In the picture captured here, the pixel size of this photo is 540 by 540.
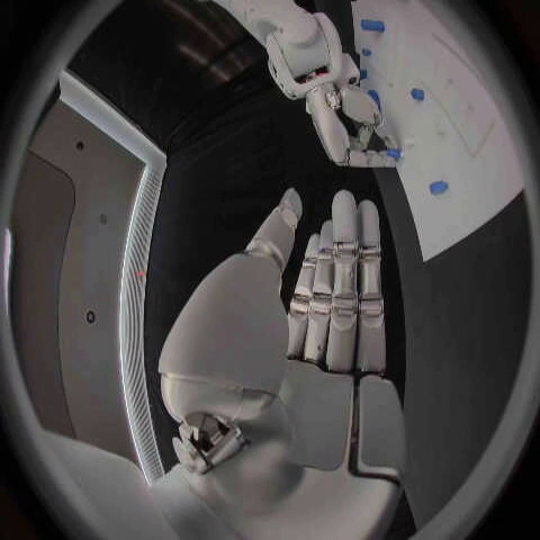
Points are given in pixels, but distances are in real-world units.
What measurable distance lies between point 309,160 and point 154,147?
163.8cm

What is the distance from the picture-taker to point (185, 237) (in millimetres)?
922

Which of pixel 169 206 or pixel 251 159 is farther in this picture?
pixel 169 206

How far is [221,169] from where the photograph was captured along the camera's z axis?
3.008 feet

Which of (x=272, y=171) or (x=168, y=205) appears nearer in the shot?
(x=272, y=171)

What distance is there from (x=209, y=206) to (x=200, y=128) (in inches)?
35.35

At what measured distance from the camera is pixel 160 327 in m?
0.896

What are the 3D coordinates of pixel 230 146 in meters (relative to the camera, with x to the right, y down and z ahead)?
(-0.298, -0.703, 0.932)

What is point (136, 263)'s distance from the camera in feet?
3.300

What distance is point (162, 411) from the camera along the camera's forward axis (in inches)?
31.55

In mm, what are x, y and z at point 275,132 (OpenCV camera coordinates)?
(20, -689, 808)

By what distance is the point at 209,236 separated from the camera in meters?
0.837

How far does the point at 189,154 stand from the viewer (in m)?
1.126

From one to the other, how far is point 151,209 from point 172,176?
1.074ft

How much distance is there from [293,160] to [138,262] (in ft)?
4.464

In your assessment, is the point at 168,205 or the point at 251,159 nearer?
the point at 251,159

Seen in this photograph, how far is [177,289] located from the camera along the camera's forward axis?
874 millimetres

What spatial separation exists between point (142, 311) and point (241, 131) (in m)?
1.406

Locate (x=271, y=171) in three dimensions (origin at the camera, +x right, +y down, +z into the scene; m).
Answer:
(-0.001, -0.426, 0.762)

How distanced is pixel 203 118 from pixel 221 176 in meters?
0.766

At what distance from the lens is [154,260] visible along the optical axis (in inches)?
41.02
